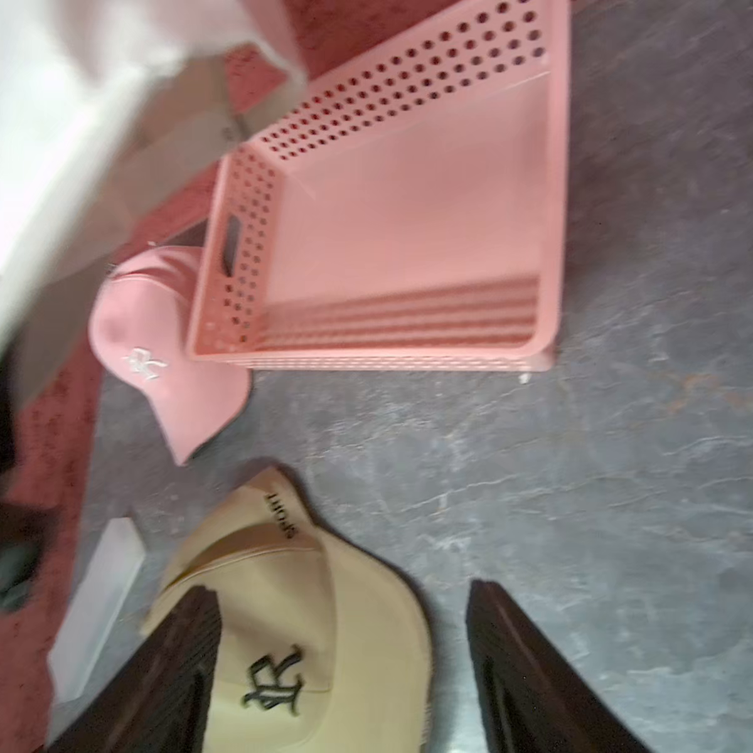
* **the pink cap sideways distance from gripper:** Left 204 mm
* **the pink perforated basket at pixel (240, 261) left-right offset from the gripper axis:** Left 113 mm
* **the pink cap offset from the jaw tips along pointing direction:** 372 mm
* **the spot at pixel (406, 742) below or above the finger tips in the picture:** Below
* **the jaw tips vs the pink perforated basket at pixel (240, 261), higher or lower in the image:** Lower
